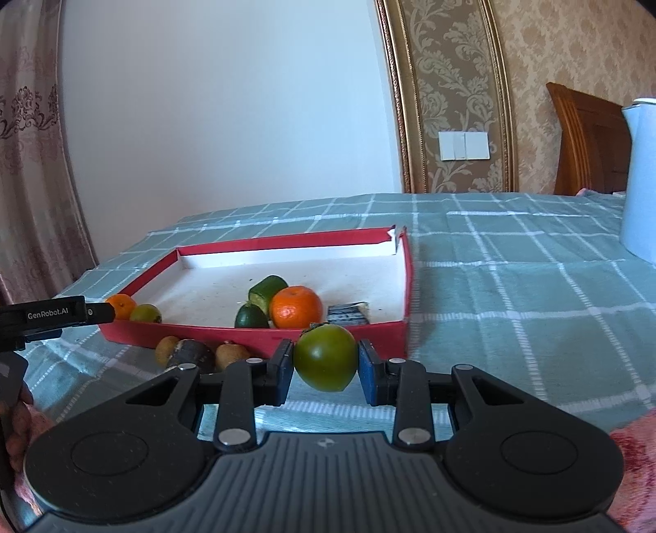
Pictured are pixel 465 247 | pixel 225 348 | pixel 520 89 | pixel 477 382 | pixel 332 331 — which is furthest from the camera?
pixel 520 89

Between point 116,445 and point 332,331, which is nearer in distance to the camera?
point 116,445

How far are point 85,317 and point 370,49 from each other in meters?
0.99

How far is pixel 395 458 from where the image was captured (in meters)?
0.05

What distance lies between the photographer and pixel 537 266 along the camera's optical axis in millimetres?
291

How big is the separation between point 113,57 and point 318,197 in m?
0.98

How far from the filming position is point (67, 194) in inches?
33.66

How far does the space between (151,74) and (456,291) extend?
1125mm

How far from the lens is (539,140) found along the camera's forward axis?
0.83 m

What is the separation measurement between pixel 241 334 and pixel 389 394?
14.5 cm

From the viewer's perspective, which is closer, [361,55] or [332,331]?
[332,331]

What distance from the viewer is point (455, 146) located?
31.72 inches

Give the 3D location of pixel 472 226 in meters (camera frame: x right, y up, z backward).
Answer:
(0.226, 0.073, -0.429)

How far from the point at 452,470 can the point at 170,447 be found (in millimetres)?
54

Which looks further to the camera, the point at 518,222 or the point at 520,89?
the point at 520,89

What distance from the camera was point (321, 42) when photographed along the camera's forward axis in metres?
0.75

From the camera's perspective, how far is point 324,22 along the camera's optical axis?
28.49 inches

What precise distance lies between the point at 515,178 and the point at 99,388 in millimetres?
1140

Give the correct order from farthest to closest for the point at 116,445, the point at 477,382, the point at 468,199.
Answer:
the point at 468,199
the point at 477,382
the point at 116,445

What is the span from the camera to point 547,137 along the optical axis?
81.8cm

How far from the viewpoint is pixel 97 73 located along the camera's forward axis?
0.73 m

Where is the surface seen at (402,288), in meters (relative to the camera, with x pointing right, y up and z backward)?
(0.074, -0.013, -0.290)

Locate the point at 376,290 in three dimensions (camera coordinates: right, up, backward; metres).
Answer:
(0.050, -0.016, -0.297)
